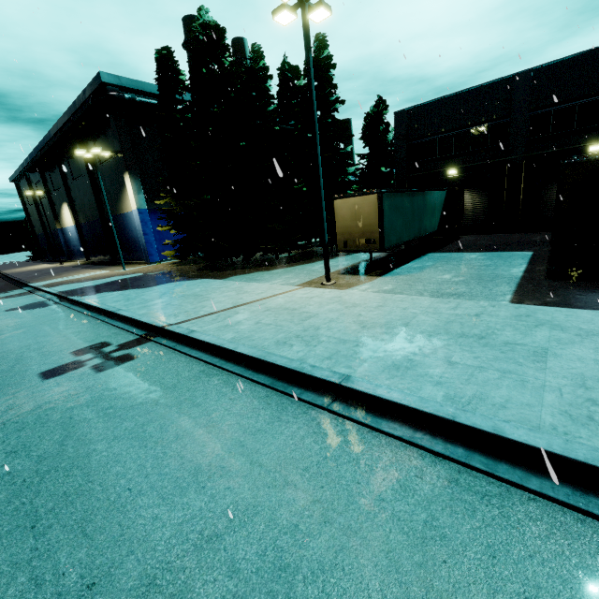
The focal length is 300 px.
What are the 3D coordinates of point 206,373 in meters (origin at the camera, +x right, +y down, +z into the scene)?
(-2.00, 1.60, 6.44)

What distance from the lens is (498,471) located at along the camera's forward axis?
3318 mm

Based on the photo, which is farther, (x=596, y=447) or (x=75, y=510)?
(x=75, y=510)

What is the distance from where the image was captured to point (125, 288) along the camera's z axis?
1644cm

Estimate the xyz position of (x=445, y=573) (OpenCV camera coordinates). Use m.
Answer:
(1.24, 2.31, 2.53)

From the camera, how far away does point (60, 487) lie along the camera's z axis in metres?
3.89

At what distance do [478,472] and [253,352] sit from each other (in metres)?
4.44

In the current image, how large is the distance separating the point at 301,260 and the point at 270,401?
15729 mm

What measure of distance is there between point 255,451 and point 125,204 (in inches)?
1304

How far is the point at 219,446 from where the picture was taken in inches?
168

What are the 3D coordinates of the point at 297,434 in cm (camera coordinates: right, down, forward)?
(-3, 196, 433)

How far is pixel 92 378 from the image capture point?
6.84m

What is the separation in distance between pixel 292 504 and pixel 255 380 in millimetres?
2735

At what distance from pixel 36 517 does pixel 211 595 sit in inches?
98.5

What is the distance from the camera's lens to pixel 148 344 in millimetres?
8508

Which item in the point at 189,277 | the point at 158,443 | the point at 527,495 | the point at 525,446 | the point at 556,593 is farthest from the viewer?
the point at 189,277

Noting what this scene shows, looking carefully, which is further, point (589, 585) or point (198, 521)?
point (198, 521)

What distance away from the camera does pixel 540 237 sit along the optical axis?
18.6 metres

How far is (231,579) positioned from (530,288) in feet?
34.4

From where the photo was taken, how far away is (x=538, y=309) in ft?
23.4

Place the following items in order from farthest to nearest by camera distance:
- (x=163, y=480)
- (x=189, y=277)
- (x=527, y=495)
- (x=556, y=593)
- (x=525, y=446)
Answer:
(x=189, y=277), (x=163, y=480), (x=525, y=446), (x=527, y=495), (x=556, y=593)

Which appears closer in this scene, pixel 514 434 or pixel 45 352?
pixel 514 434

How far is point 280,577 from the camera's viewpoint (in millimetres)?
2631
